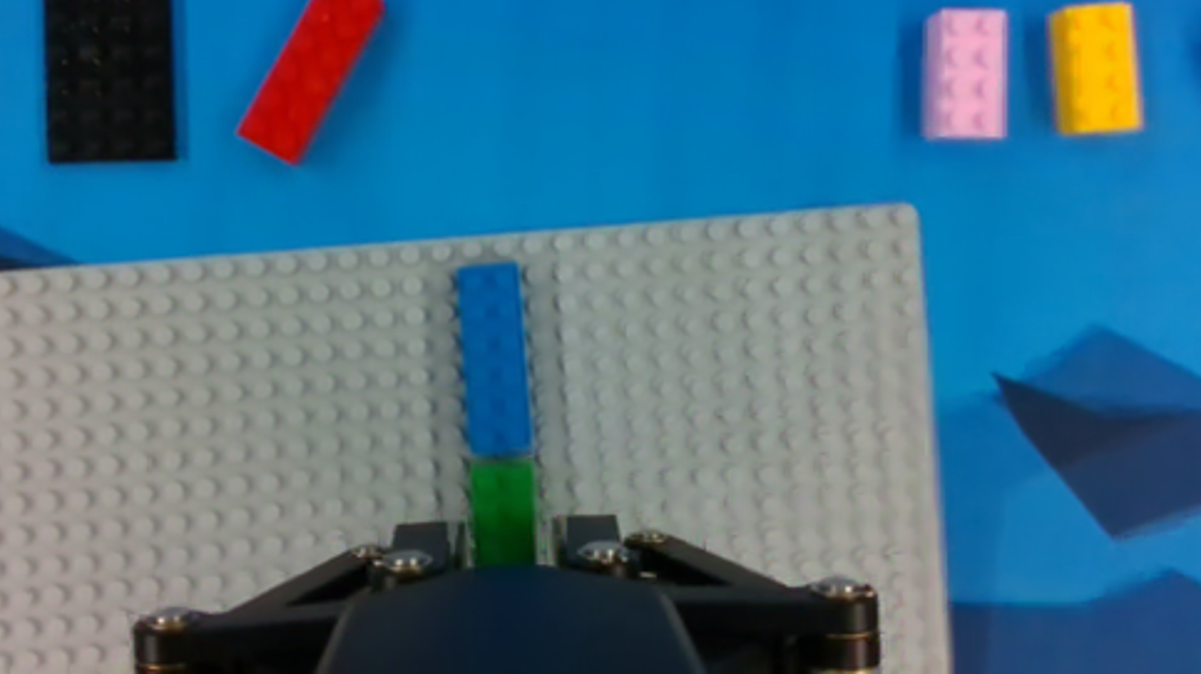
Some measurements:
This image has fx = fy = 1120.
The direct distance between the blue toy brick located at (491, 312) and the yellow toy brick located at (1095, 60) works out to 16.6 centimetres.
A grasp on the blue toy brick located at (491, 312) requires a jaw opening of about 1.6 centimetres.
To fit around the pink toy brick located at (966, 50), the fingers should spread 2.0 centimetres.
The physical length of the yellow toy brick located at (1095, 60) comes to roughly 3.2 centimetres.
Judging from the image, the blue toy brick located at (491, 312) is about 4.9 centimetres long.
